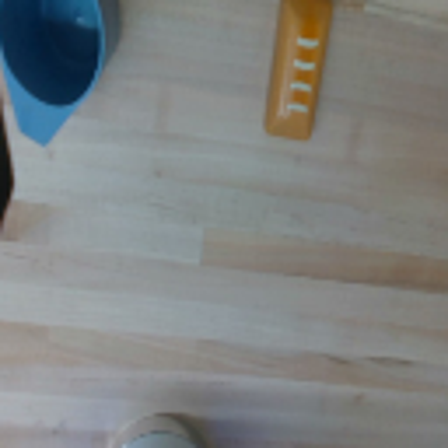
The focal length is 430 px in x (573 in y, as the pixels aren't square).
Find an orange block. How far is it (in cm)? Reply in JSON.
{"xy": [302, 26], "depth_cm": 39.5}
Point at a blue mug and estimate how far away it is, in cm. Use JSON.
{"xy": [54, 54], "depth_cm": 39.0}
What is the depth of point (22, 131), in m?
0.34
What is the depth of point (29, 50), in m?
0.35
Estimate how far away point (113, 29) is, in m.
0.38
